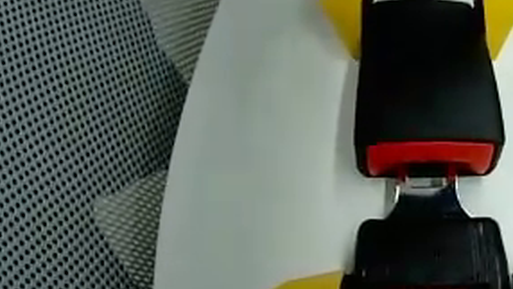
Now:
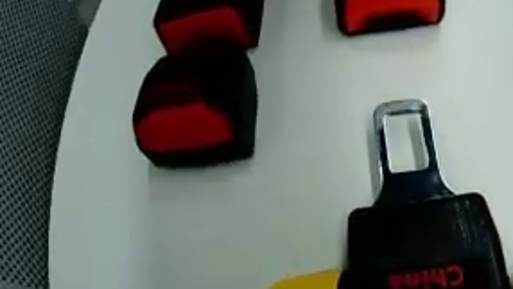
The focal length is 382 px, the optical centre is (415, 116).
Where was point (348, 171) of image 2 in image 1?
out of view
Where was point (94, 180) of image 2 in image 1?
out of view
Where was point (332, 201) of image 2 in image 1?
out of view
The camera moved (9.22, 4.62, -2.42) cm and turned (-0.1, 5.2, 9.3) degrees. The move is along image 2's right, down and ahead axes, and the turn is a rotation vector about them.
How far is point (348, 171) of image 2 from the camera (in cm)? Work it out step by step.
Same point in image 1: out of view, so can't triangulate
Depth by eye ≈ 14.8 cm
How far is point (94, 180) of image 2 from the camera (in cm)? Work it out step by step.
Same point in image 1: out of view, so can't triangulate
Depth by eye ≈ 13.9 cm
